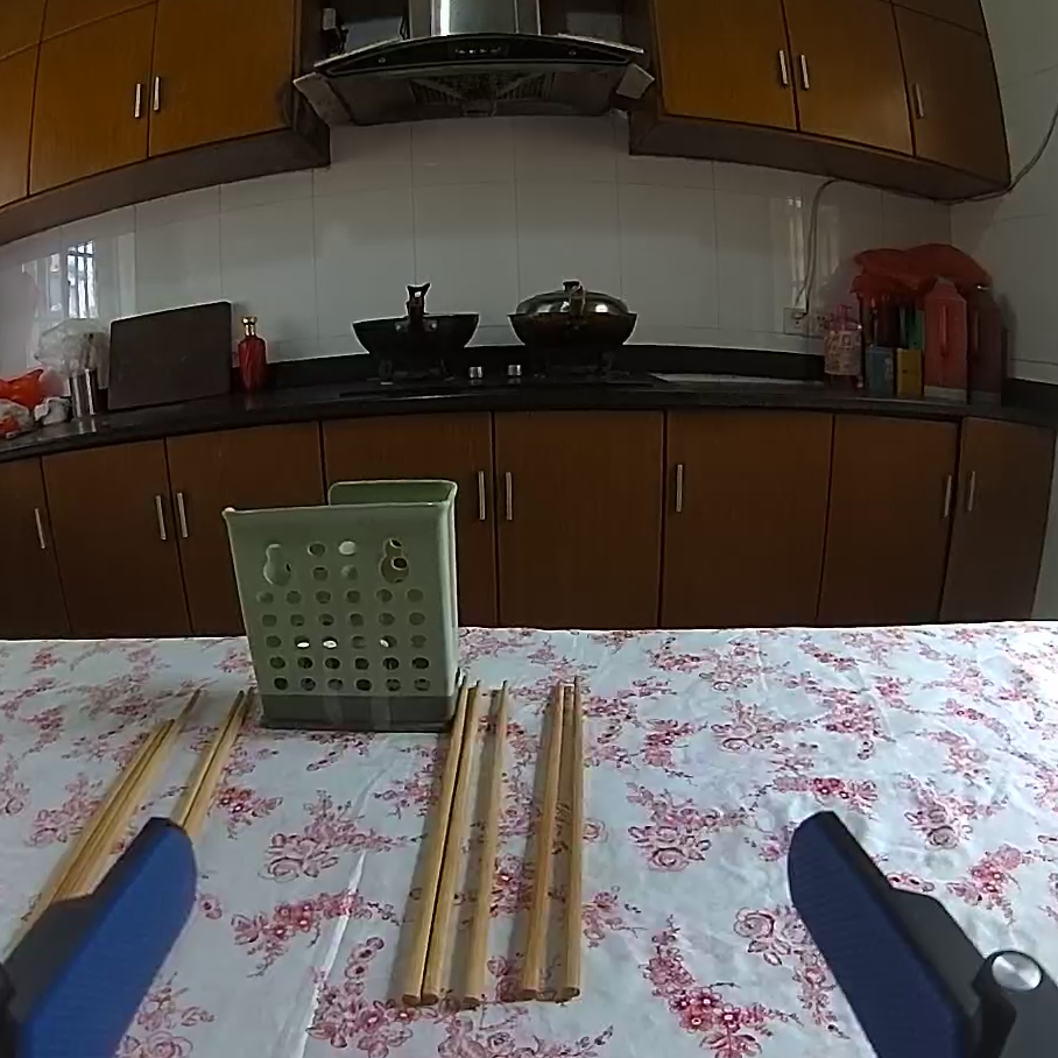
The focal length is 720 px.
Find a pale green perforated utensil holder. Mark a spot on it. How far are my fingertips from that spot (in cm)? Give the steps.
Where the fingertips would meet: at (501, 825), depth ≈ 12.9 cm
Pale green perforated utensil holder: at (345, 589), depth ≈ 40.1 cm
Forward = object depth - fingertip depth = 40.1 - 12.9 = 27.2 cm
Right of the fingertips ≈ -8.6 cm
Down from the fingertips ≈ -5.8 cm
Straight-line distance = √(forward² + right² + down²) = √(27.2² + (-8.6)² + (-5.8)²) = 29.1 cm
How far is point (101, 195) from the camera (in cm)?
158.0
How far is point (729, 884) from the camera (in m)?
0.296
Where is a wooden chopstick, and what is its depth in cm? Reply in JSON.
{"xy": [449, 773], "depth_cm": 37.9}
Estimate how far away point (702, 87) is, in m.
1.353
